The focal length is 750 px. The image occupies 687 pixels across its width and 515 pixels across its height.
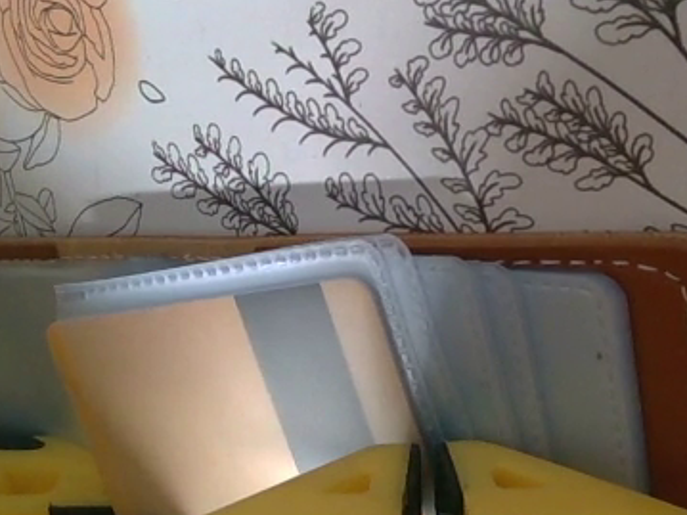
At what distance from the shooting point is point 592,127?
0.073m

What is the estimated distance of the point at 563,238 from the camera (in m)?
0.080

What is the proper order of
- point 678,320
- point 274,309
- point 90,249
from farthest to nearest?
point 90,249 > point 274,309 > point 678,320

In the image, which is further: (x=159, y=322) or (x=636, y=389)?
(x=159, y=322)

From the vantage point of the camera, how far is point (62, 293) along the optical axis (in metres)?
0.115

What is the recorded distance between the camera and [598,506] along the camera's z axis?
72mm

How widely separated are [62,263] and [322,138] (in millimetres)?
58

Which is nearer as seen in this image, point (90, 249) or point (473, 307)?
point (473, 307)

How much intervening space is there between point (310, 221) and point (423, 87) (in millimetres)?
25

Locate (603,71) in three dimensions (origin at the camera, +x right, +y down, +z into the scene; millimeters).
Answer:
(26, -18, 70)

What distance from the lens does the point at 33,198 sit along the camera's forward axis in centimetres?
12.9

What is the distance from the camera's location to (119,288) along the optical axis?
4.29 inches

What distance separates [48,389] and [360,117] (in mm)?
81

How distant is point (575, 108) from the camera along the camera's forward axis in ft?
0.241

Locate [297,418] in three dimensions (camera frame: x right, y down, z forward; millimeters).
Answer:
(-6, 21, 104)

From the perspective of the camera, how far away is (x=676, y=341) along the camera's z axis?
3.02 inches

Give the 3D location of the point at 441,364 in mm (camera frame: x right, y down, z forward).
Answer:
(12, 13, 92)

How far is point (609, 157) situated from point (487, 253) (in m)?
0.019

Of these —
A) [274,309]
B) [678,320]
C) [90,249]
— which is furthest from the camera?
[90,249]

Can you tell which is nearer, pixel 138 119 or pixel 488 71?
pixel 488 71

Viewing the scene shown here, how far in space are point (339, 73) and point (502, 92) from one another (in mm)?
20

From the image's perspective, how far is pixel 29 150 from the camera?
12.5 centimetres

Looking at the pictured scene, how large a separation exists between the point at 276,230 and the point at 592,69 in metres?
0.048
